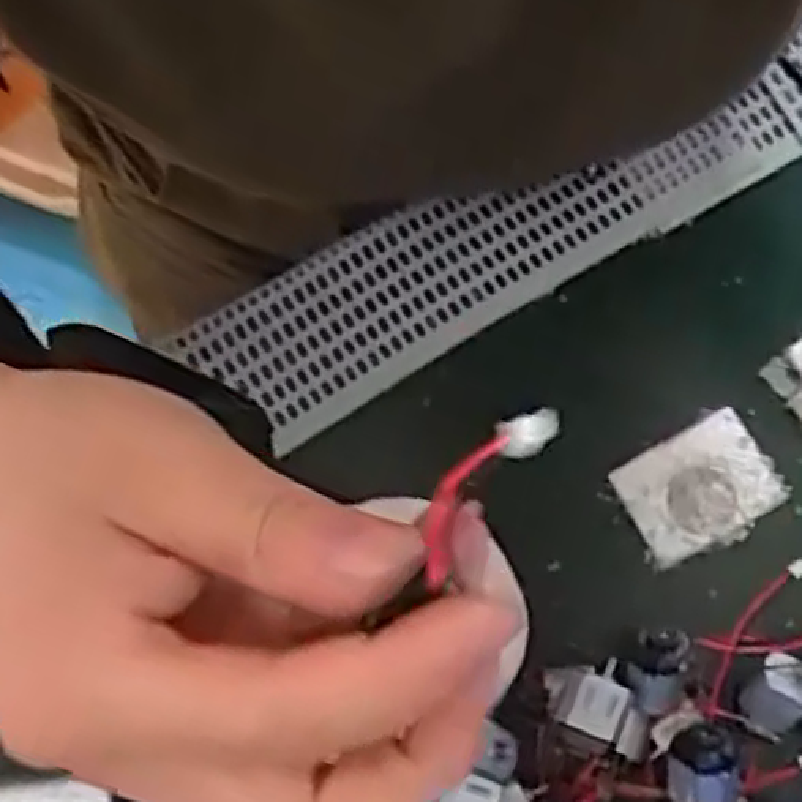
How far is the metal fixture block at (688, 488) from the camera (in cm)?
35.9
